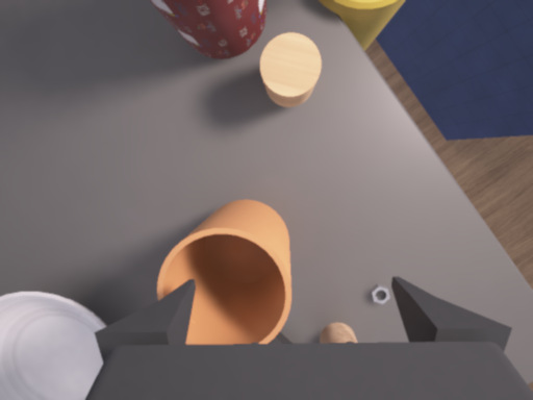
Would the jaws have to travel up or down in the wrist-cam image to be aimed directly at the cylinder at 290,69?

Up

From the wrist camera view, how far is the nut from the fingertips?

5 in

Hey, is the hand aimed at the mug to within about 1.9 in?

No

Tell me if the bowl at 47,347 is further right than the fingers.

No

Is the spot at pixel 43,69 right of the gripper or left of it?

Left

